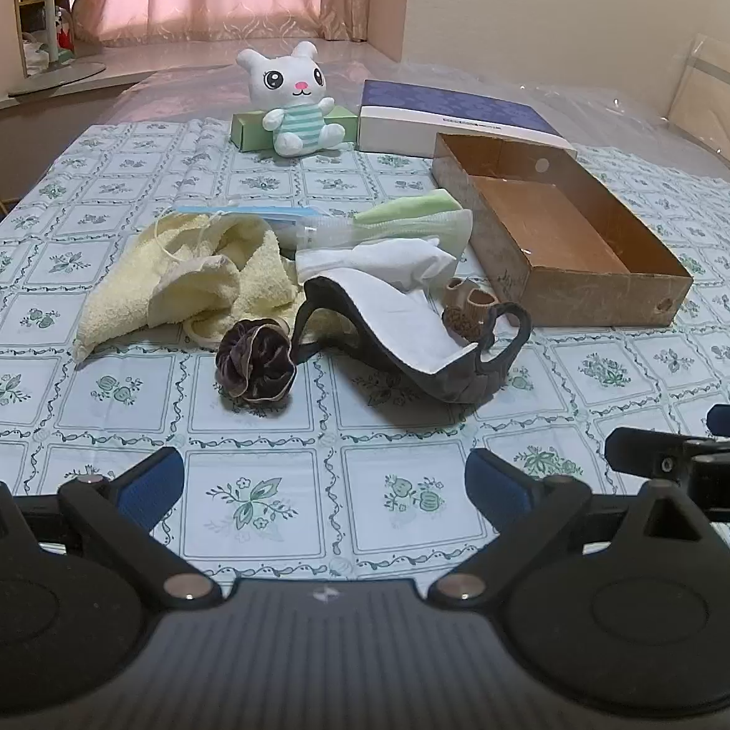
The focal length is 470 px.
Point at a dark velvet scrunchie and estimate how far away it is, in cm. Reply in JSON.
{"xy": [255, 361], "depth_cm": 30.4}
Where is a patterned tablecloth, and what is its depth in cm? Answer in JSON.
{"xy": [27, 394], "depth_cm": 30.7}
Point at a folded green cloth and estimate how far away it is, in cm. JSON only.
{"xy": [417, 206], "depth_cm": 37.5}
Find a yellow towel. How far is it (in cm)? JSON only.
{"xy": [189, 282], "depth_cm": 32.8}
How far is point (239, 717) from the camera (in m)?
0.04
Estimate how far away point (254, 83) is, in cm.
58.7
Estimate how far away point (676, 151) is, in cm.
101.3
